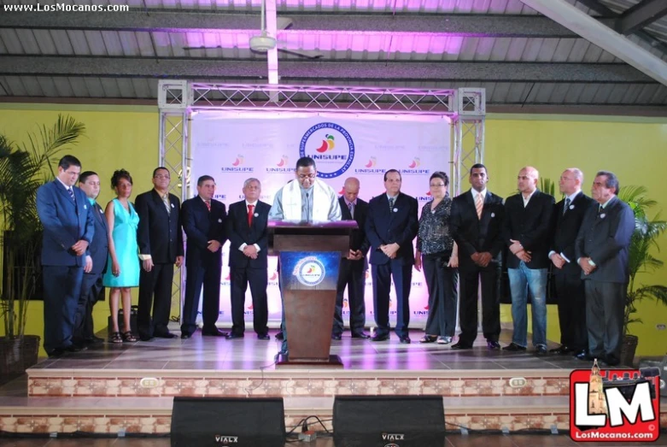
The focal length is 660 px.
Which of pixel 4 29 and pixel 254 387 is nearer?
pixel 254 387

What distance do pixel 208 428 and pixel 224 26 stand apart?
5.81 metres

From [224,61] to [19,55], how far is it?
8.99 ft

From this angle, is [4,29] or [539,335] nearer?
[539,335]

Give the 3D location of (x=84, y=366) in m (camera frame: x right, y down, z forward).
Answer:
(-1.81, 1.04, 4.80)

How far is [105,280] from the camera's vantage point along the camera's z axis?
577cm

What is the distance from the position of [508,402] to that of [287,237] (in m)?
1.96

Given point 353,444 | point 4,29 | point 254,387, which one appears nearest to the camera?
point 353,444

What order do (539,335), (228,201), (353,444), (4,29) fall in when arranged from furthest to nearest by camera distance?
(4,29)
(228,201)
(539,335)
(353,444)

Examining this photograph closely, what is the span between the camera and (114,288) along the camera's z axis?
5766 mm

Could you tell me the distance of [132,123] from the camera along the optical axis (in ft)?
30.6

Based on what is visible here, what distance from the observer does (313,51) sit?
6582 millimetres

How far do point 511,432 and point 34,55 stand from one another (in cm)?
775

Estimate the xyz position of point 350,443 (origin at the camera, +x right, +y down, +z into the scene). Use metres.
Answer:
(0.09, 1.17, 3.51)

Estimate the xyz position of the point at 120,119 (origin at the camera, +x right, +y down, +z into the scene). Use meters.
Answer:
(-3.01, -1.48, 9.32)

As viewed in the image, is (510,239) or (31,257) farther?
(31,257)

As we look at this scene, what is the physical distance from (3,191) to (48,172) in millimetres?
2887

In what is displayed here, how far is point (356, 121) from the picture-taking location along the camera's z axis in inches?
276

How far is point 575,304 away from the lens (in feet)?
18.4

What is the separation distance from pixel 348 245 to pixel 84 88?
20.4 ft

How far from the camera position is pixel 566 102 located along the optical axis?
970 cm

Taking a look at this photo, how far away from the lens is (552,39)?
28.7 feet

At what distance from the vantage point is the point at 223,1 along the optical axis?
8.05 metres
